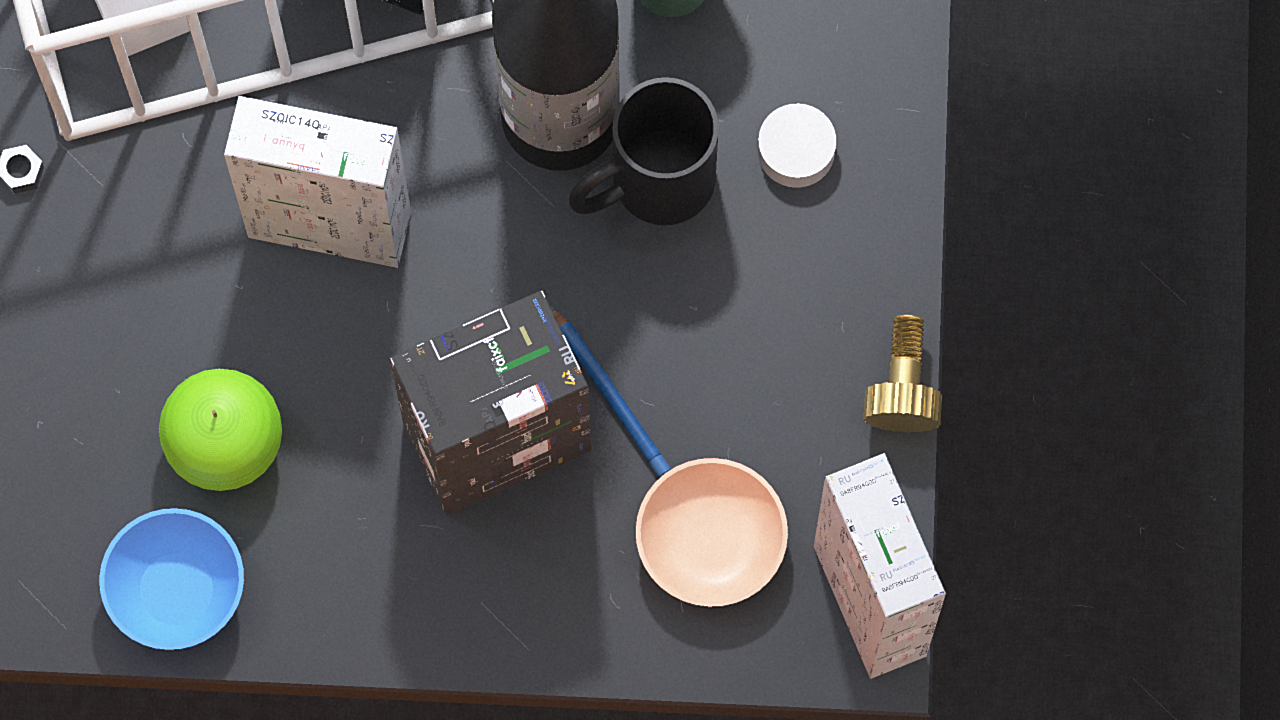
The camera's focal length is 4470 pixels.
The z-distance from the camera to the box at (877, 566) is 8.5 ft.
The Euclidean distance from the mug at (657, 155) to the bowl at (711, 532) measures 0.8 ft.
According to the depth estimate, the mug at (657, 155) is 9.3 ft from the camera.
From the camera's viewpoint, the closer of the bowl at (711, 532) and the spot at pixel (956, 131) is the bowl at (711, 532).
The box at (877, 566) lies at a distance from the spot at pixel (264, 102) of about 1.5 ft.
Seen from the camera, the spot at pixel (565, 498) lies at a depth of 9.2 ft.
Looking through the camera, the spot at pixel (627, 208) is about 9.3 ft away.
